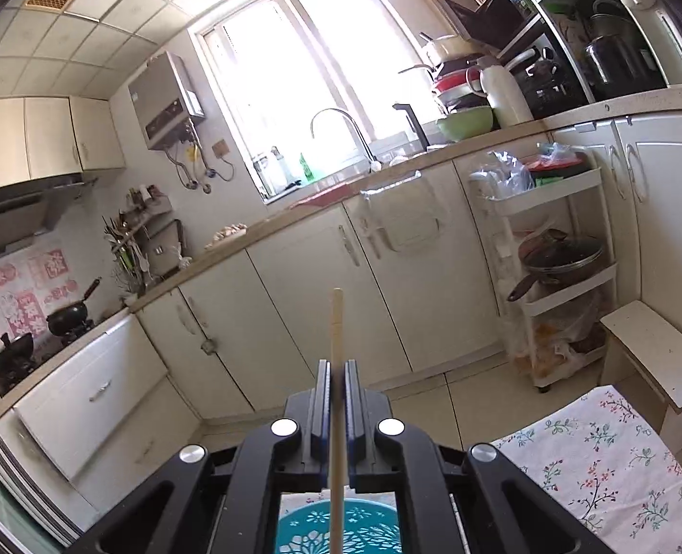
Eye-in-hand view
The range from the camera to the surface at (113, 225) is 146 centimetres.
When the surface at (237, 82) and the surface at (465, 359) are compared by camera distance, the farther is the surface at (237, 82).
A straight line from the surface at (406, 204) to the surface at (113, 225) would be 178 centimetres long.
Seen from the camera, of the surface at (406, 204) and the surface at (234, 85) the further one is the surface at (234, 85).
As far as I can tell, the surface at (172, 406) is 115 centimetres from the camera.
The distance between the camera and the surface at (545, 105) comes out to 76 centimetres.
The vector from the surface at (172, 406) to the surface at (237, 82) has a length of 175 centimetres.
